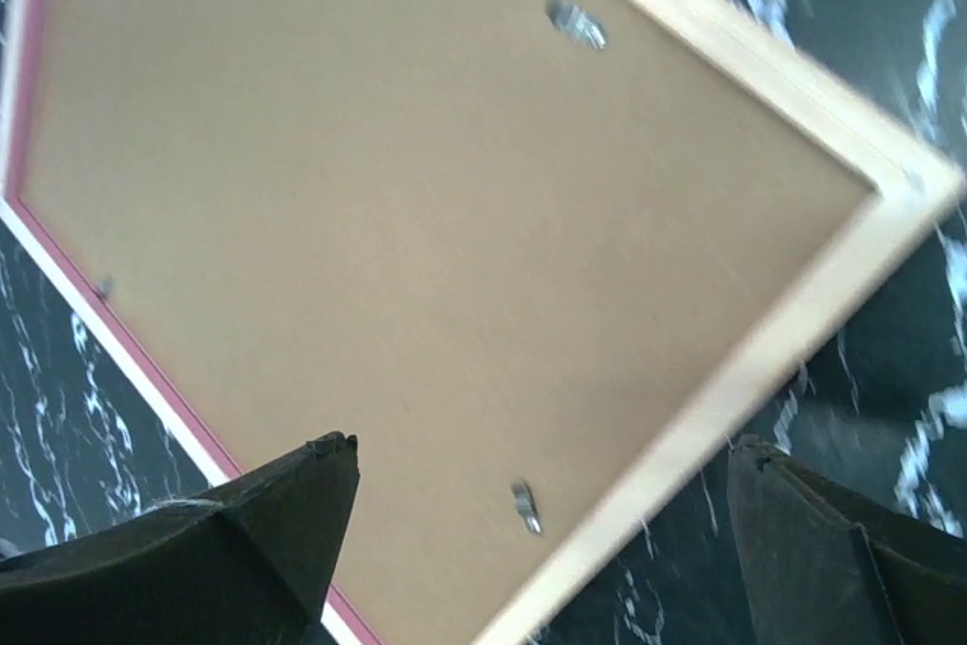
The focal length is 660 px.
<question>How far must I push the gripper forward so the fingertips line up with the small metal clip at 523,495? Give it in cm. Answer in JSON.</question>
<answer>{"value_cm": 5.3}</answer>
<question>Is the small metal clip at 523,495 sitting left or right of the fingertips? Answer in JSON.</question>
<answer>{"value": "left"}</answer>
